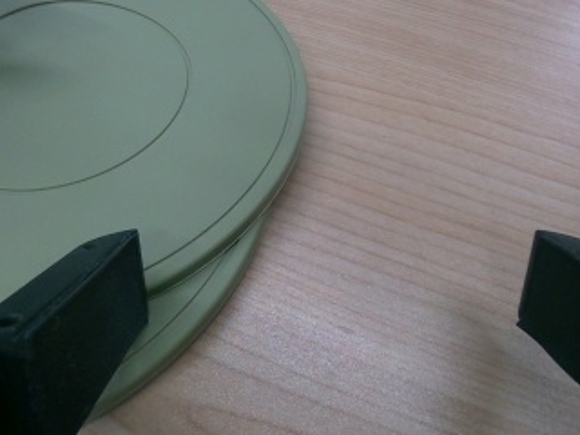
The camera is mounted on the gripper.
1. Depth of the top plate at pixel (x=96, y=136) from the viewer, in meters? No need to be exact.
~0.11 meters
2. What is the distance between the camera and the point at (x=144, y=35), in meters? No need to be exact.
~0.14 meters
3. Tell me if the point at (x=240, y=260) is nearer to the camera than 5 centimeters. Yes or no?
No
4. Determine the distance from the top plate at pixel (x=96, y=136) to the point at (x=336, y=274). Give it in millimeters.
~76 millimeters
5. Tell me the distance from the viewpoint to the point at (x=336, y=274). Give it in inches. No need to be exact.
~4 inches
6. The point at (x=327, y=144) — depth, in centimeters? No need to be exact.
~14 centimeters
